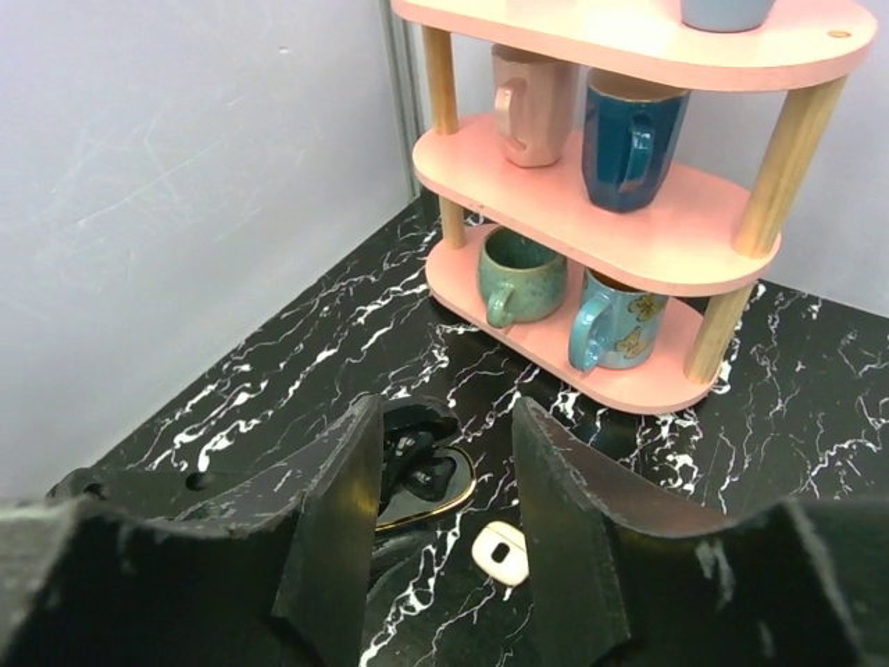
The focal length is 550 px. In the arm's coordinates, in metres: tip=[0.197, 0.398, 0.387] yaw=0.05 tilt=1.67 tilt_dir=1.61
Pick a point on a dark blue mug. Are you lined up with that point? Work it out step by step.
Dark blue mug: at (634, 114)
Spot straight below the gripper: (463, 508)
Error right in the picture ~ 0.137 m
Error up in the picture ~ 0.321 m
Picture right, in the arm's axes = (cos(yaw), sin(yaw)) = (cos(0.05), sin(0.05)) = (0.999, 0.050)
Picture up, in the arm's axes = (-sin(yaw), cos(yaw)) = (-0.050, 0.999)
Move = error right * picture right + error up * picture up = 0.137 * (0.999, 0.050) + 0.321 * (-0.050, 0.999) = (0.121, 0.328) m
New position = tip + move = (0.197, 0.398) + (0.121, 0.328) = (0.318, 0.726) m
Length of the move = sqrt(0.121**2 + 0.328**2) = 0.350 m
Lined up (within 0.02 m)? 0.350 >= 0.02, so no
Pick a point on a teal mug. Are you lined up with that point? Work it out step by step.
Teal mug: at (522, 277)
Spot straight below the gripper: (463, 508)
Error right in the picture ~ 0.052 m
Error up in the picture ~ 0.367 m
Picture right, in the arm's axes = (cos(yaw), sin(yaw)) = (cos(0.05), sin(0.05)) = (0.999, 0.050)
Picture up, in the arm's axes = (-sin(yaw), cos(yaw)) = (-0.050, 0.999)
Move = error right * picture right + error up * picture up = 0.052 * (0.999, 0.050) + 0.367 * (-0.050, 0.999) = (0.034, 0.369) m
New position = tip + move = (0.197, 0.398) + (0.034, 0.369) = (0.231, 0.767) m
Length of the move = sqrt(0.034**2 + 0.369**2) = 0.371 m
Lined up (within 0.02 m)? 0.371 >= 0.02, so no
